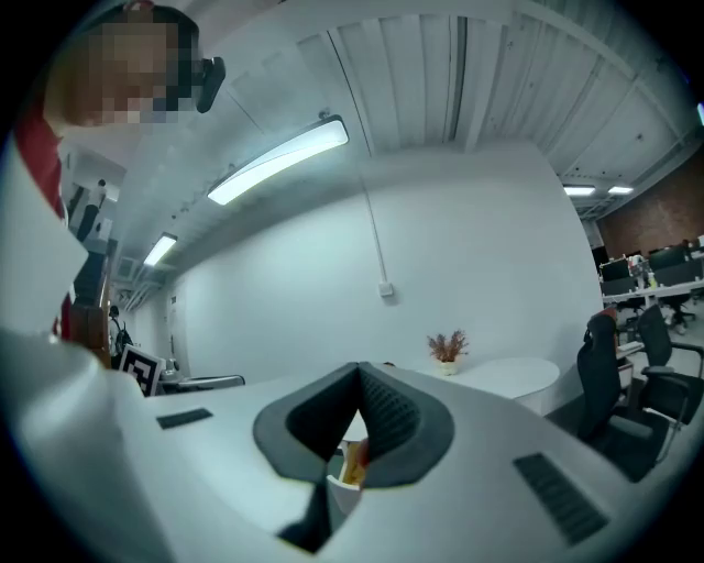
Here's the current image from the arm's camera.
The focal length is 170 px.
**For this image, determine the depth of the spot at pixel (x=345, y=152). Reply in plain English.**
About 1.31 m.

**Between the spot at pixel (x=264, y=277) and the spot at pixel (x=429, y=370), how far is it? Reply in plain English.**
Around 1.58 m, point to point.

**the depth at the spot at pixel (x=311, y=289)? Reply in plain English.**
The spot at pixel (x=311, y=289) sits about 1.30 m away.

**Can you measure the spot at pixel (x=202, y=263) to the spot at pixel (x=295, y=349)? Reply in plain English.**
Estimated: 2.01 m.

